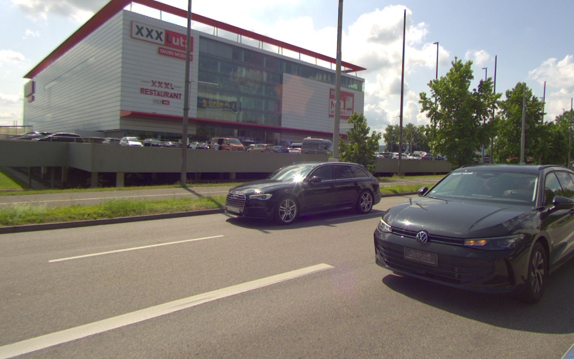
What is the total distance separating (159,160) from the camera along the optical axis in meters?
19.6

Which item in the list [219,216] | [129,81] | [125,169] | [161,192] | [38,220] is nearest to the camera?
[38,220]

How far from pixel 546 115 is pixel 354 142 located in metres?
37.3

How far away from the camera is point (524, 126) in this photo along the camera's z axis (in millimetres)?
40610

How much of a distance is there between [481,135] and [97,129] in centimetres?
7258

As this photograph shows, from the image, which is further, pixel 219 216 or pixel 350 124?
pixel 350 124

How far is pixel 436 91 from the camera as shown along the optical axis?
115ft

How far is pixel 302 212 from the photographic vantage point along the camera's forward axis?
9.13 metres

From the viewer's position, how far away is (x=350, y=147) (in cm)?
2348

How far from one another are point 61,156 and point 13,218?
1405 centimetres

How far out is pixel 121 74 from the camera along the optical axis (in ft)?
222

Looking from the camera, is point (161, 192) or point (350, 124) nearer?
point (161, 192)

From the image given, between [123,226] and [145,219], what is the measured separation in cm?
92

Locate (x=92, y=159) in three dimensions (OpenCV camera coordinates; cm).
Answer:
(-907, -93, 1740)

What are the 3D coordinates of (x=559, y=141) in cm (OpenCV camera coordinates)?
(3790, -514, 5127)

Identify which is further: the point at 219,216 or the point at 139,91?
the point at 139,91

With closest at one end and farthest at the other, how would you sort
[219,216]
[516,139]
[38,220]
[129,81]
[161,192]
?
1. [38,220]
2. [219,216]
3. [161,192]
4. [516,139]
5. [129,81]

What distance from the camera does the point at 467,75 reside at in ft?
108

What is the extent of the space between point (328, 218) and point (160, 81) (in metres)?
71.0

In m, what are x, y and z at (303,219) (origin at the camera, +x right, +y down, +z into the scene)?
(0.42, 0.97, 9.40)

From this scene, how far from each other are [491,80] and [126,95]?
60655mm

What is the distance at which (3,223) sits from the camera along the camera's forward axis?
25.6ft

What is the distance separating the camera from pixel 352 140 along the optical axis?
2433 cm
